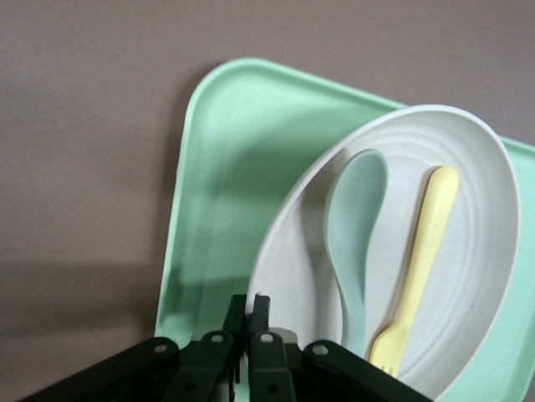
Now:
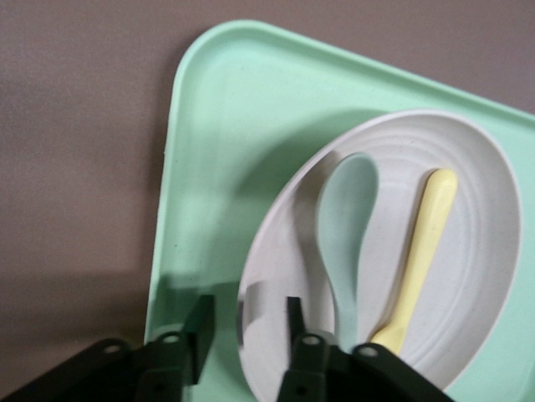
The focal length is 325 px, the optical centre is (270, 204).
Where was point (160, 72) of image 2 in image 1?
[173, 103]
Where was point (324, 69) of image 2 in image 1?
[318, 99]
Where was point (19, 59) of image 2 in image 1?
[55, 94]
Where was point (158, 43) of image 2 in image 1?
[172, 78]
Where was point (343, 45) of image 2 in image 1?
[334, 77]
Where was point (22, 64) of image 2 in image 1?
[57, 98]
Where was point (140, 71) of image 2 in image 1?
[156, 102]
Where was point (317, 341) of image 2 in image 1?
on the gripper
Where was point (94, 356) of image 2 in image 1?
on the gripper
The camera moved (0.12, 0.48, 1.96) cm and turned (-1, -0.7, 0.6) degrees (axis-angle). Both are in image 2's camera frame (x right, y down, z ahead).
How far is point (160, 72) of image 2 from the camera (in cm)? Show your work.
In image 1: (173, 103)
Lens distortion: small
With the camera's turn undone = (173, 103) rotated by (1, 0.7, -0.6) degrees = (176, 98)
Parallax in y = 98 − 72 = 26 px
Pixels from centre = 98 − 204 = -106 px
Depth = (focal length × move down − pixels from centre × move ahead) / parallax = (325 × 0.48 − (-106) × 1.96) / 26 = (156 − (-207.76)) / 26 = 363.76 / 26 = 14.0 cm
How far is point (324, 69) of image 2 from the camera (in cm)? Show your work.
In image 1: (318, 99)
Lens distortion: small
With the camera's turn undone = (318, 99) rotated by (1, 0.7, -0.6) degrees = (321, 92)
Parallax in y = 92 − 69 = 23 px
Pixels from centre = 92 − 204 = -112 px
Depth = (focal length × move down − pixels from centre × move ahead) / parallax = (325 × 0.48 − (-112) × 1.96) / 23 = (156 − (-219.52)) / 23 = 375.52 / 23 = 16.3 cm
